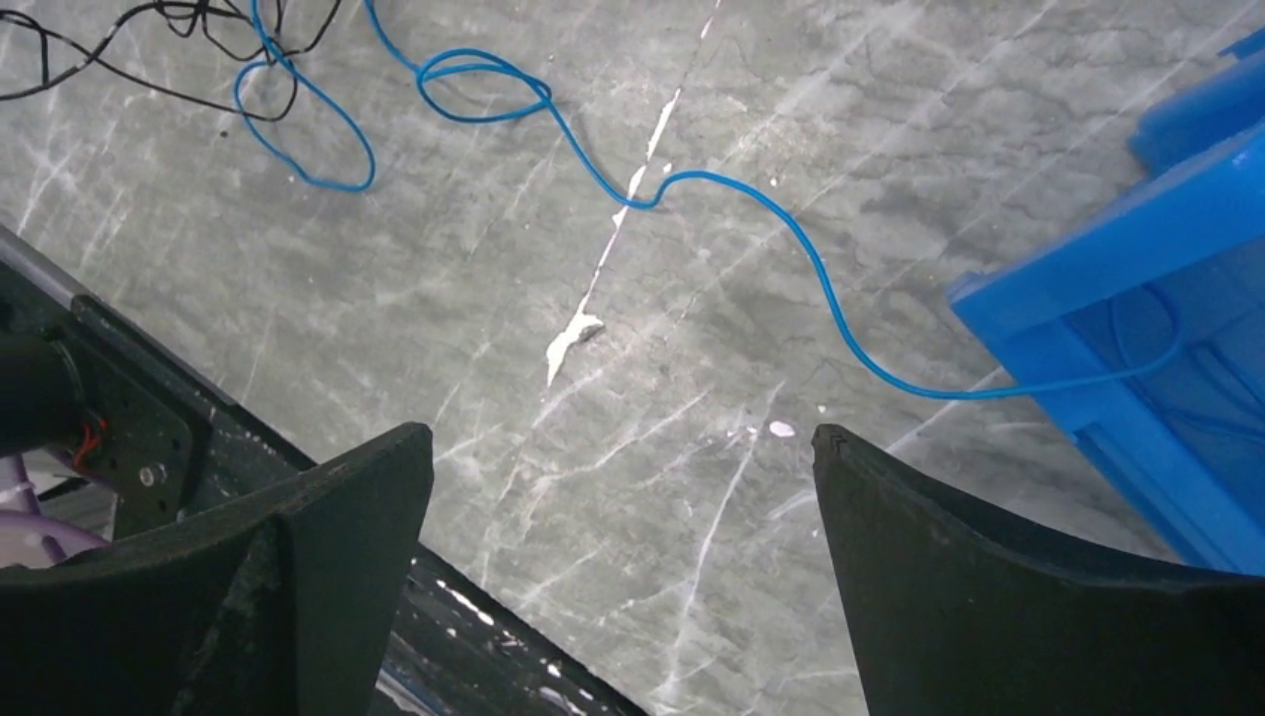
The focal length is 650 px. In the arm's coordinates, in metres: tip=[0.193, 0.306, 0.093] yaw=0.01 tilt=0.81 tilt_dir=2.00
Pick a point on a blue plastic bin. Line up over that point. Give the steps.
Blue plastic bin: at (1201, 246)
Spot straight below the gripper: (724, 375)
Error right in the picture ≈ 0.098 m
Error up in the picture ≈ 0.042 m
Picture right, in the arm's axes = (cos(yaw), sin(yaw)) = (cos(0.01), sin(0.01)) = (1.000, 0.010)
Picture up, in the arm's axes = (-sin(yaw), cos(yaw)) = (-0.010, 1.000)
Move = error right × picture right + error up × picture up = 0.098 × (1.000, 0.010) + 0.042 × (-0.010, 1.000) = (0.098, 0.043) m
New position = tip + move = (0.193, 0.306) + (0.098, 0.043) = (0.291, 0.349) m
Distance to move = √(0.098² + 0.043²) = 0.107 m
Lined up before moving (within 0.02 m)? 0.107 ≥ 0.02, so no
